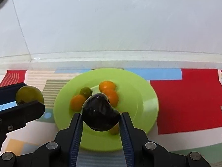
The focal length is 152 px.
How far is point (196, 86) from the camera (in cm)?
33.1
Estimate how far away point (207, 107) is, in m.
0.282
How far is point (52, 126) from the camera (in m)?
0.292
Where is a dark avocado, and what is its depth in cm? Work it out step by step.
Location: (101, 116)
Opposite edges: (87, 98), (111, 129)
Span in pixels = sqrt((111 - 87)^2 + (129 - 98)^2) = 39 px
True span ≈ 3.1 cm
Depth = focal length * true span / span in pixels = 152 * 3.1 / 39 = 12.1 cm
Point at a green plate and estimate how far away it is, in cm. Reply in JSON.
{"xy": [133, 84], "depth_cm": 34.7}
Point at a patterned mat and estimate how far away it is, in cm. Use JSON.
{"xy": [192, 104], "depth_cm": 29.6}
